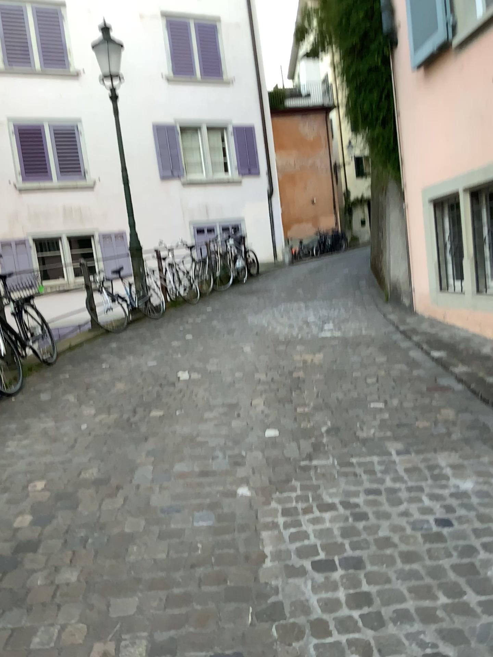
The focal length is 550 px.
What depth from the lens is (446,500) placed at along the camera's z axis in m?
2.39

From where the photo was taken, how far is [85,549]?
2248 millimetres

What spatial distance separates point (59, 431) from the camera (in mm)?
3582

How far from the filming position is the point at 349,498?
97.7 inches

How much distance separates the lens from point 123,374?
192 inches

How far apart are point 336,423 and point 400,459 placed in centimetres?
61

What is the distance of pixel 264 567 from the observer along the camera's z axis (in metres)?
2.06

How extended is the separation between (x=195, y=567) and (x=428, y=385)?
2.39 metres

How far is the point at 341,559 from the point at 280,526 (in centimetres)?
33

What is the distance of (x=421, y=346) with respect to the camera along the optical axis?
4.86m

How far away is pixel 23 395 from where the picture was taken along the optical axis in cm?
445

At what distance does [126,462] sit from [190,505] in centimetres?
66

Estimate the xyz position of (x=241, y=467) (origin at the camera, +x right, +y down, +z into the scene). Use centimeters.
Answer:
(-2, 77, 289)

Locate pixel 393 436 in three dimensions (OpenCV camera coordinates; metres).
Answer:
(0.84, 0.65, 3.10)

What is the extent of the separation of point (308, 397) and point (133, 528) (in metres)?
1.83

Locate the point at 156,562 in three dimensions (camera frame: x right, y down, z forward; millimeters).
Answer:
(-347, 942, 2139)

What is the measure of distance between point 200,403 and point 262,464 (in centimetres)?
117

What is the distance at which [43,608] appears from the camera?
6.36 ft
